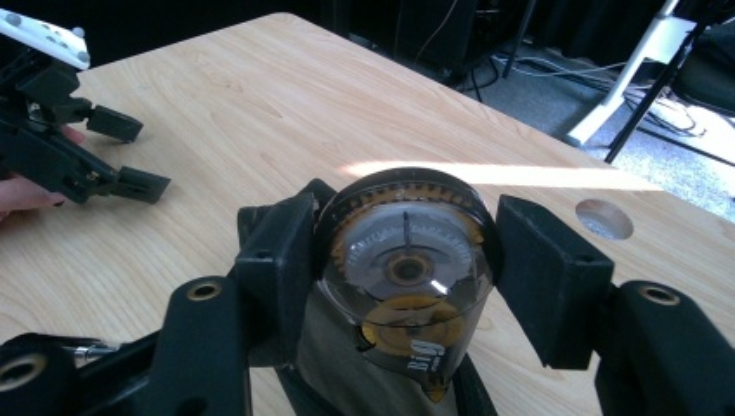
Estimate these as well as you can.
Question: how far away is pixel (21,293) from the camera in this shot
(in centimeters) Leave out the unit.
Answer: 25.4

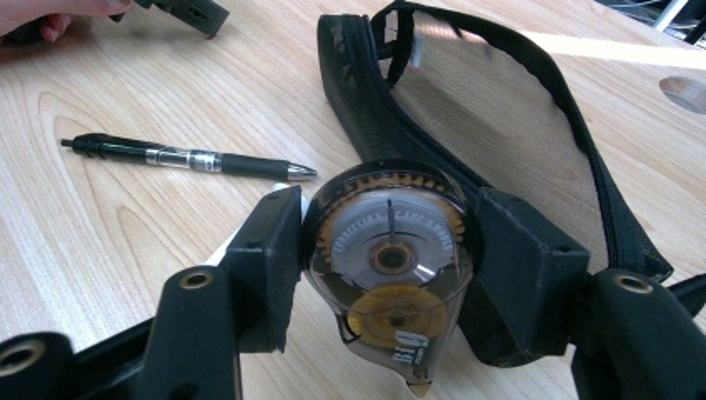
Question: how far away is pixel (568,24) from the camera in this shot
(in centimeters) Leave out the unit.
Answer: 34.8

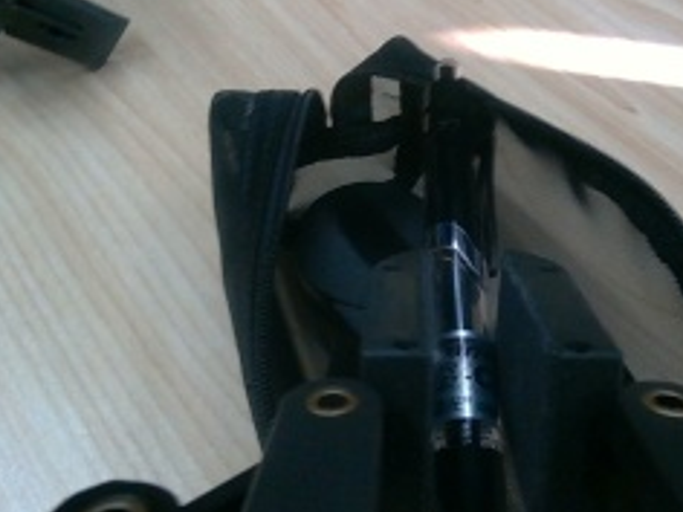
Question: how far away is pixel (426,41) from the camera in this shot
(in centimeters) Leave out the unit.
Answer: 27.6

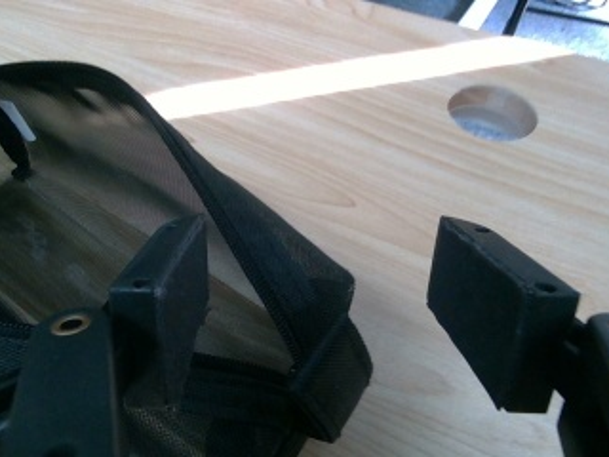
Question: how far away is pixel (509,82) from the camera in this shot
(in centimeters) Leave out the unit.
Answer: 26.4

